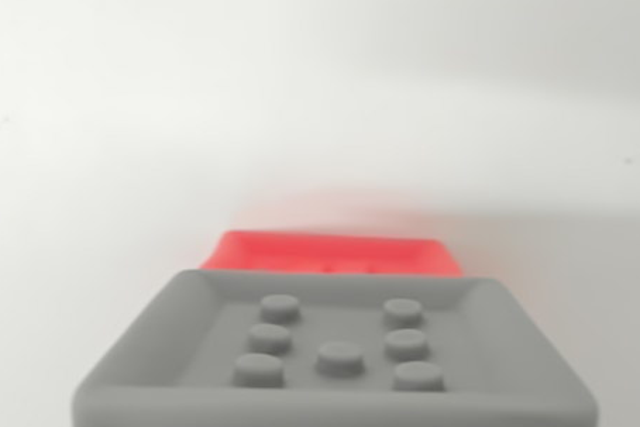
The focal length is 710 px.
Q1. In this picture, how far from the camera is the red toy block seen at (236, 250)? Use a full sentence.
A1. The scene depth at the red toy block seen at (236, 250) is 16.4cm.

